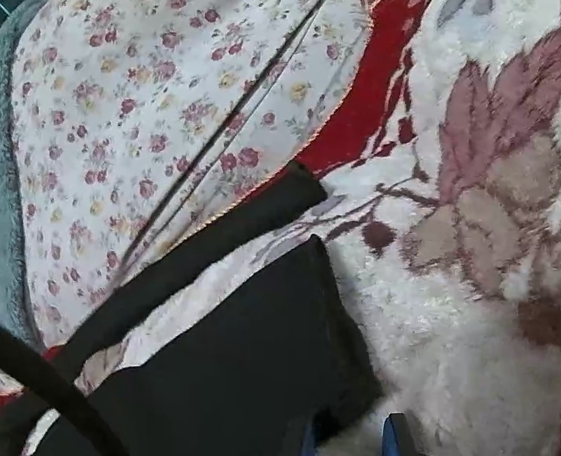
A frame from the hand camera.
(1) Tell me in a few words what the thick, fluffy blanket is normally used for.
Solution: Keeping warm in bed
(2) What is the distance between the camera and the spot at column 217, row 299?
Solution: Depth: 9.7 inches.
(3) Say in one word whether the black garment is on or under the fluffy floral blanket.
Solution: On
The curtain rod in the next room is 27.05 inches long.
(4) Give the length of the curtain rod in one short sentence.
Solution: The curtain rod is 27.05 inches long.
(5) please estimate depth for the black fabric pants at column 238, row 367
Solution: Estimated at 6.0 inches.
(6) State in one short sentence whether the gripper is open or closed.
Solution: The gripper is open.
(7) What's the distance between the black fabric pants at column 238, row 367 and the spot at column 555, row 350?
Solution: ~4.8 inches
